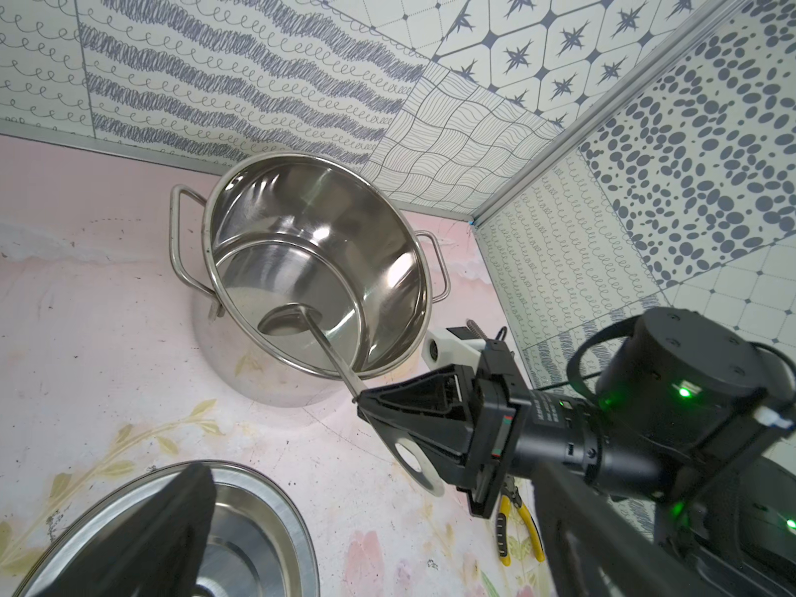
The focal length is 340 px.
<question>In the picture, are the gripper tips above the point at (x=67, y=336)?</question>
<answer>No.</answer>
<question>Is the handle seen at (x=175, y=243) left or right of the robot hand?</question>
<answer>Left, that's it.</answer>
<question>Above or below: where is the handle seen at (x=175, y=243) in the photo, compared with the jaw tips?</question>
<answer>The handle seen at (x=175, y=243) appears above the jaw tips in the photo.</answer>
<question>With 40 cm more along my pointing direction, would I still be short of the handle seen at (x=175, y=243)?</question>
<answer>No</answer>
